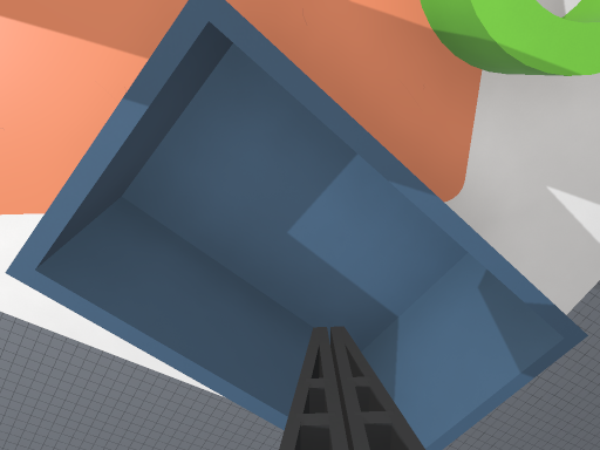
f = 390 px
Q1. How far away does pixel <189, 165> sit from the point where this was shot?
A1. 212 mm, roughly.

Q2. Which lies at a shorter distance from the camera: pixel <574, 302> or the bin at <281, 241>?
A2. the bin at <281, 241>

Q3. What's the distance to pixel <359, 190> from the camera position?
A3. I'd estimate 223 mm.

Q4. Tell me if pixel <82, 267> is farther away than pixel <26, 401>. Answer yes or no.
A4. no

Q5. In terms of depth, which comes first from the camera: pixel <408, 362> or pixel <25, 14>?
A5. Pixel <25, 14>.

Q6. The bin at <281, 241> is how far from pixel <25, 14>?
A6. The distance is about 168 mm.

